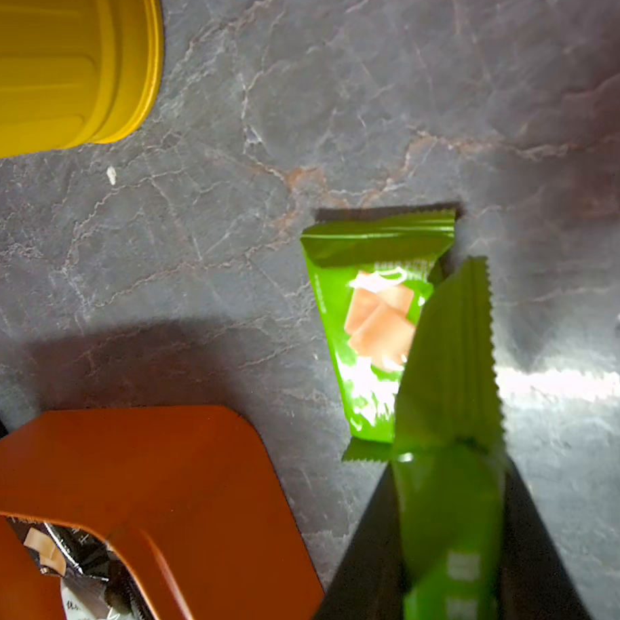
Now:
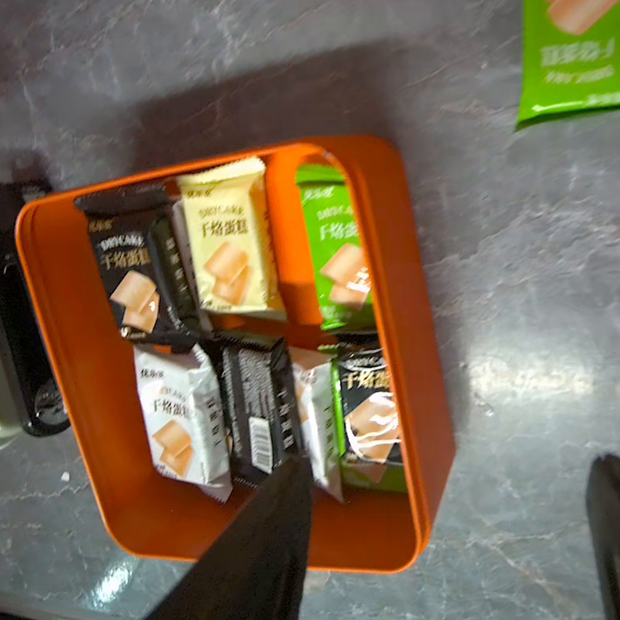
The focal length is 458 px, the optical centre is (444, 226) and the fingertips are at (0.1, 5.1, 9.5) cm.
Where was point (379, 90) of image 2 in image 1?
[222, 365]
